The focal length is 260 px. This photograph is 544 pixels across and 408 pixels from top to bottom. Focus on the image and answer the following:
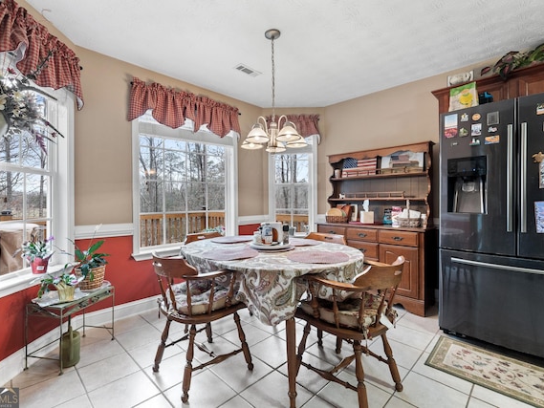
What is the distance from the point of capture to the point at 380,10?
213cm

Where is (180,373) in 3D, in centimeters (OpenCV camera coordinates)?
(-67, 123, 189)

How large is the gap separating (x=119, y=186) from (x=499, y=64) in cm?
403

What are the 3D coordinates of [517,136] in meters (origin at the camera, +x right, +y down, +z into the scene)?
(1.91, -0.53, 2.12)

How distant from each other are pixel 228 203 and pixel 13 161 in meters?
2.38

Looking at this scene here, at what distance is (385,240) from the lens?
3.06m

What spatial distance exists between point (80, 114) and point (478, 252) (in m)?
3.82

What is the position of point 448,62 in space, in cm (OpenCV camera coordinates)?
(193, -155, 294)

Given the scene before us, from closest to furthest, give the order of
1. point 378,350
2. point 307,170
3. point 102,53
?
point 378,350 < point 102,53 < point 307,170

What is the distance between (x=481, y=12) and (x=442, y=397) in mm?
2870

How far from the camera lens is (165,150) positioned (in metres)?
3.27

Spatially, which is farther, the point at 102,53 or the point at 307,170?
the point at 307,170

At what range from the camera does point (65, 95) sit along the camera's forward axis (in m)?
2.37

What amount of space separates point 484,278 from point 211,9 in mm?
3111

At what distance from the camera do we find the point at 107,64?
2676 mm

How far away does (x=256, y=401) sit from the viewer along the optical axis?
5.34ft

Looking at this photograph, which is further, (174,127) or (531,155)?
(174,127)

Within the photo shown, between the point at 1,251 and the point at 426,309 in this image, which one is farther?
the point at 426,309

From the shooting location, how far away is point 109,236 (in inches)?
105

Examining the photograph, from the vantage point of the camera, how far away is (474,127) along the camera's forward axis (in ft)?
7.57

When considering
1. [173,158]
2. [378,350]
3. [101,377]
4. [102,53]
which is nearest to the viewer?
[101,377]

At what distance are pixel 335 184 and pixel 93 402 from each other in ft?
11.5

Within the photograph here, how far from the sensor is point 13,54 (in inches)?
73.1
